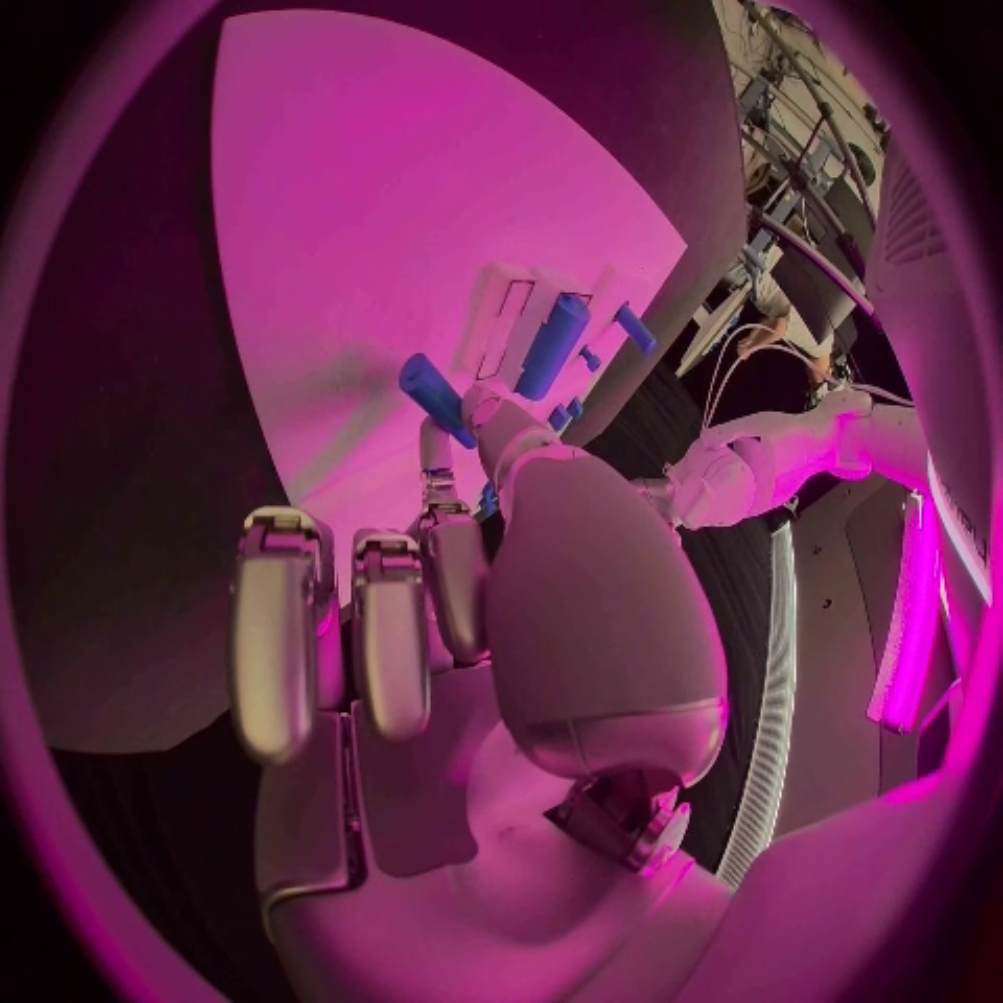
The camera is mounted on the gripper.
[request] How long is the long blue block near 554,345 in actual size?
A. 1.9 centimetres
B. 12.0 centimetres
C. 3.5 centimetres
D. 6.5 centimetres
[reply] D.
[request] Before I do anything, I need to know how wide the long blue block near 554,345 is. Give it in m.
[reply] 0.024 metres
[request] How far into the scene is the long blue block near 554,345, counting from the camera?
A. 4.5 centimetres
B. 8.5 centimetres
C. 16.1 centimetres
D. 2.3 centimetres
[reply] C.
